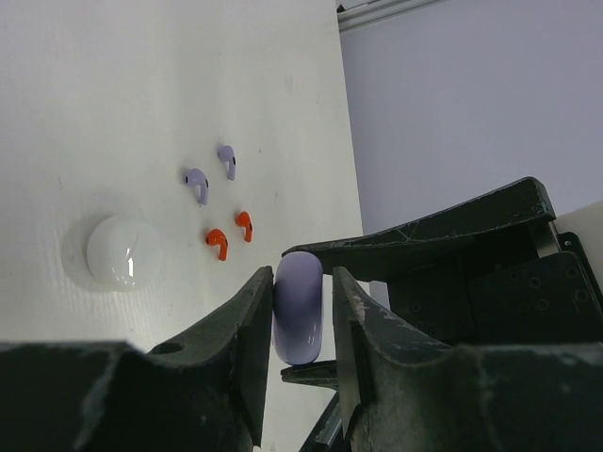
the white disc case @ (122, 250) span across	1.8 in.
